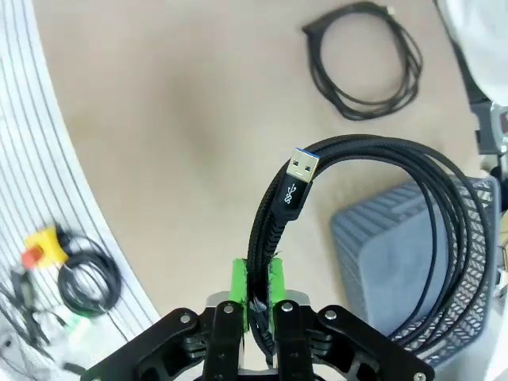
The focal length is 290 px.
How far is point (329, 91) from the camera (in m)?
0.347
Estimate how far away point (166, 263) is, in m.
0.383
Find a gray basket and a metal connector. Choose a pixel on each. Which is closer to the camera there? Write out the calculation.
Gray basket: pixel (392, 293), depth ≈ 42.7 cm
Metal connector: pixel (304, 162), depth ≈ 12.5 cm
Compare the depths: 12.5 < 42.7
Closer: metal connector
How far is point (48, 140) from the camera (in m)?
0.455
